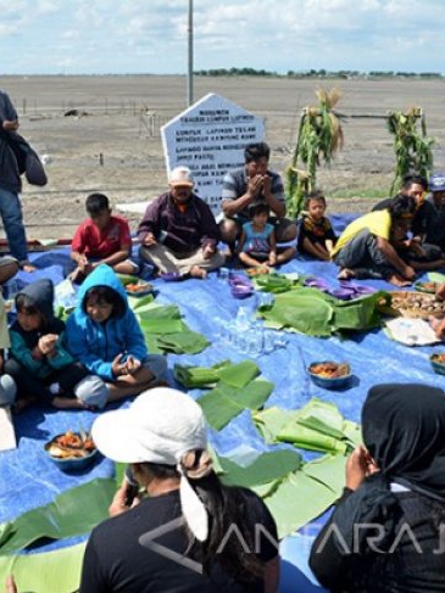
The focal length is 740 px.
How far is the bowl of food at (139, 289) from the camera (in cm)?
728.9
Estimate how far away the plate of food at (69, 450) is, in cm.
431.6
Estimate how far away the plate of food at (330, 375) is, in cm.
534.8
